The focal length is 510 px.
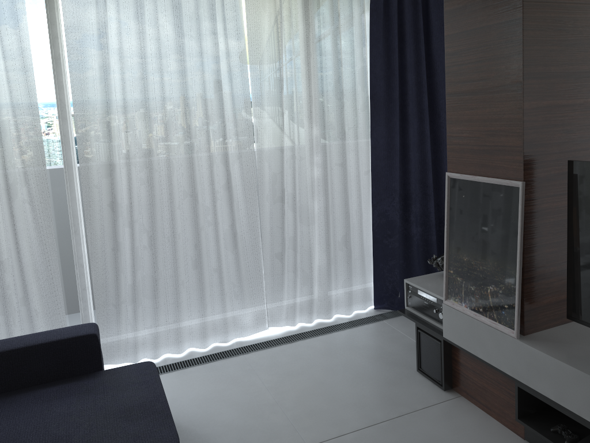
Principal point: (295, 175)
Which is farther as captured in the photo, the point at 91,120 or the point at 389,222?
the point at 389,222

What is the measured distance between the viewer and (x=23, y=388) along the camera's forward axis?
8.19 feet

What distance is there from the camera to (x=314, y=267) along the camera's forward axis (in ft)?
12.2

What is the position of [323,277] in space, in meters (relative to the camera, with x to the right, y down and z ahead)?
(0.21, 0.76, 3.78)

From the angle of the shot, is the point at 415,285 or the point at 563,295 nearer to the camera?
the point at 563,295

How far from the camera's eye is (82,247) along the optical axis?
3235 millimetres

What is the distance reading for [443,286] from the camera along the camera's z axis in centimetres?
270

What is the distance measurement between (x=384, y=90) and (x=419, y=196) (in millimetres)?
891

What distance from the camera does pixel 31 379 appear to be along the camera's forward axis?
2.51 metres

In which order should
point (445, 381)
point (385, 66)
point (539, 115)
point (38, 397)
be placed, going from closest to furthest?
1. point (539, 115)
2. point (38, 397)
3. point (445, 381)
4. point (385, 66)

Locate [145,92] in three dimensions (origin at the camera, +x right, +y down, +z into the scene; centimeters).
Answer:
(-92, -51, 313)

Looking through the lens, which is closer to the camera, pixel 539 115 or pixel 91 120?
pixel 539 115

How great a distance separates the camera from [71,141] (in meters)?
3.15

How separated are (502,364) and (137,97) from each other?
8.22 ft

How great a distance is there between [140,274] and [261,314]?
0.90 m

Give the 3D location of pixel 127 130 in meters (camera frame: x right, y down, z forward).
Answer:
(-1.04, -0.28, 3.14)

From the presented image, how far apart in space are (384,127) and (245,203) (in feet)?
4.00

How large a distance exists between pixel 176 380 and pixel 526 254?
2.12 metres

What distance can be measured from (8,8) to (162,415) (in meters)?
2.35

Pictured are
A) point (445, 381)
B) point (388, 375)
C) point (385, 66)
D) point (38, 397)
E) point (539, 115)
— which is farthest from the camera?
point (385, 66)

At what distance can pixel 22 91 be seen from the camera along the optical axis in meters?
2.97

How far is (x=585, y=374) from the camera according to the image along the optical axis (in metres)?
1.95

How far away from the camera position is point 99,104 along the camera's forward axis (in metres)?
3.10
